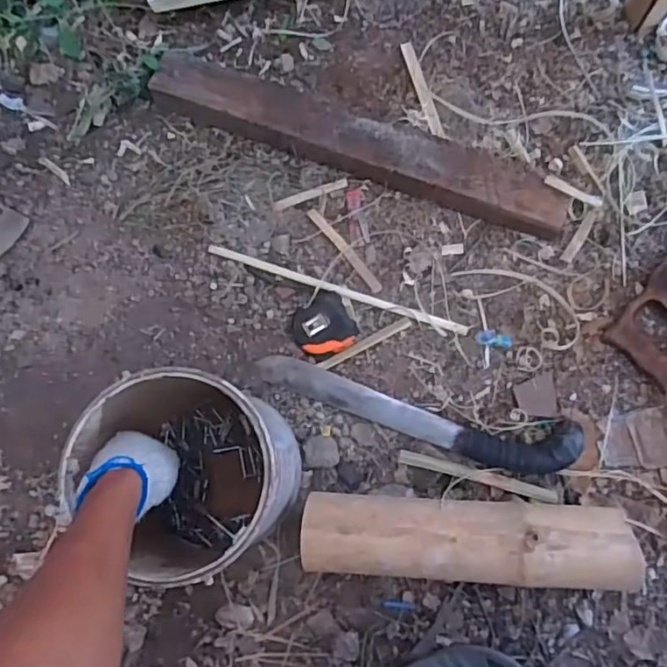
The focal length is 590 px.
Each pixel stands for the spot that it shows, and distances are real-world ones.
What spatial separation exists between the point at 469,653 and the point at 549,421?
262mm

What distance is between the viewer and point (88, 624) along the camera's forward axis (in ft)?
1.081

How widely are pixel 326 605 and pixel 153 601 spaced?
0.639 ft

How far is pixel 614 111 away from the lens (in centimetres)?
72.2

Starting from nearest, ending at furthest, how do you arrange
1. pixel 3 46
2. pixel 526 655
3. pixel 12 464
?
pixel 526 655, pixel 12 464, pixel 3 46

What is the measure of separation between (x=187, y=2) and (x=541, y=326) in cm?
60.2

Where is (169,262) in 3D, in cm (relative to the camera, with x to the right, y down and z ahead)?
(-20.5, -8.9, 74.4)

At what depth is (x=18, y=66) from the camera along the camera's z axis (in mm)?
774

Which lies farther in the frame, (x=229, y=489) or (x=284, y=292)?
(x=284, y=292)

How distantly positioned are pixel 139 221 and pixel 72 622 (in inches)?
20.64

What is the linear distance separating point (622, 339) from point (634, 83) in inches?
12.41

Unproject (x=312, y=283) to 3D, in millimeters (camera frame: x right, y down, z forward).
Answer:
(-25, -62, 735)

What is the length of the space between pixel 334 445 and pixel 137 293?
305mm

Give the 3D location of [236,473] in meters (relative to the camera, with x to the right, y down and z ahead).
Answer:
(-0.111, 0.161, 0.678)

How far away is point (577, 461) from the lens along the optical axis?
0.661 metres

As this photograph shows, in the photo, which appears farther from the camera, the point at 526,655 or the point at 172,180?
the point at 172,180

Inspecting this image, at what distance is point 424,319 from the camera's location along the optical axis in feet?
2.327

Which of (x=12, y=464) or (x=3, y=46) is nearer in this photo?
(x=12, y=464)

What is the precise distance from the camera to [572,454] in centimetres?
63.1

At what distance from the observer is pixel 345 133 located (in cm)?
71.3

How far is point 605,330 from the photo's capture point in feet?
2.221

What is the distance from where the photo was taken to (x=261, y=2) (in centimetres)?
80.3

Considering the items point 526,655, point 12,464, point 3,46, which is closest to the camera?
point 526,655
